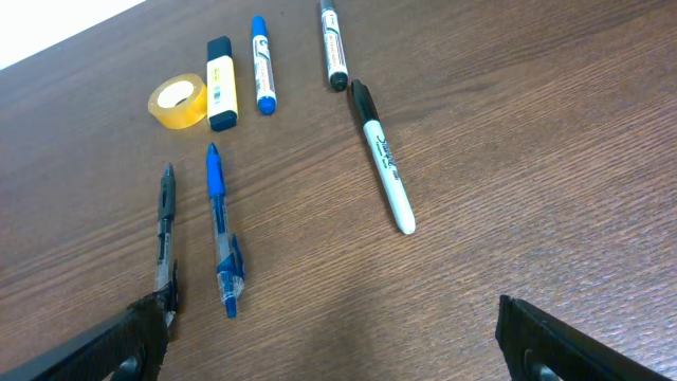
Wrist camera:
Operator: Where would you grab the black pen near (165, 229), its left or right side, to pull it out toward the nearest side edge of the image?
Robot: Left.
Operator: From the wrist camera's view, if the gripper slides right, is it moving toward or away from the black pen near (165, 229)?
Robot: Away from.
